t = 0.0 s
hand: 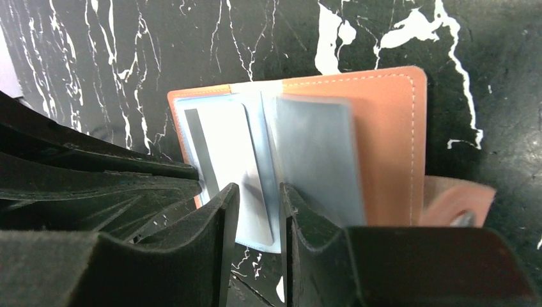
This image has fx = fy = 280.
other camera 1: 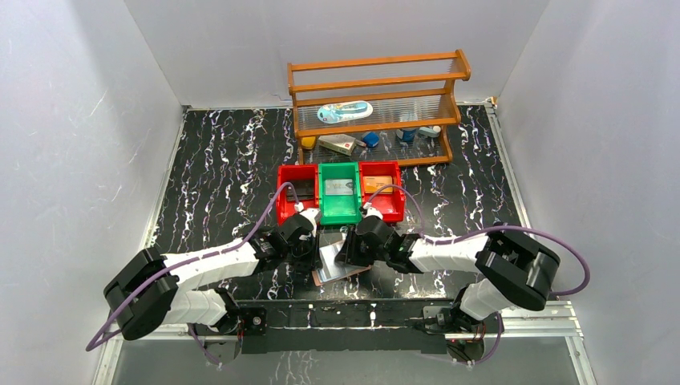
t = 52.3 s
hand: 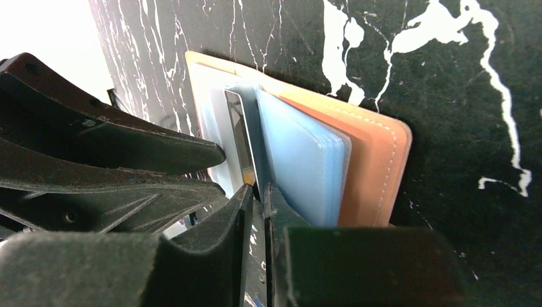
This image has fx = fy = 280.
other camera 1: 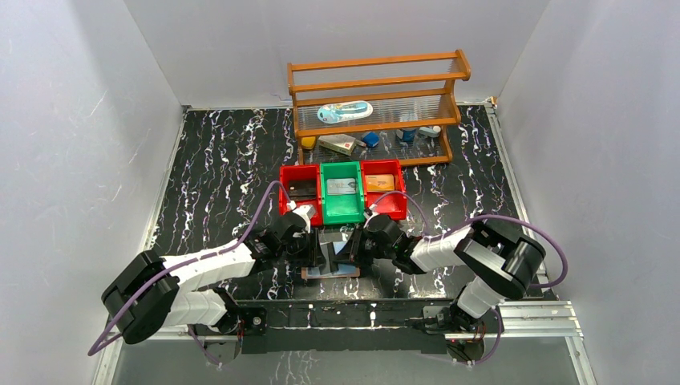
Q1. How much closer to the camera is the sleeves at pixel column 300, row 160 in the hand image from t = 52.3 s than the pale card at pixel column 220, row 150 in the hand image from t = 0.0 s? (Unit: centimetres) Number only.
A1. 6.3

